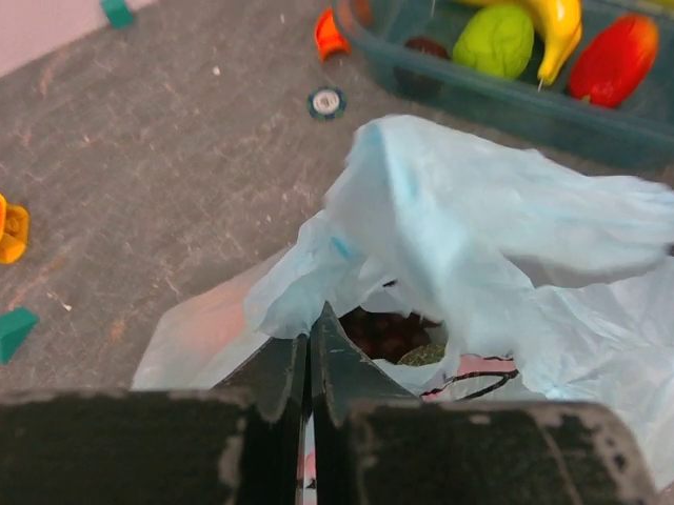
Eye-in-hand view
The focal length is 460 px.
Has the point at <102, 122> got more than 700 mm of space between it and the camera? Nope.
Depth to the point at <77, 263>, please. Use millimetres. 421 mm.
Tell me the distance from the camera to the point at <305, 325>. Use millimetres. 121 mm.
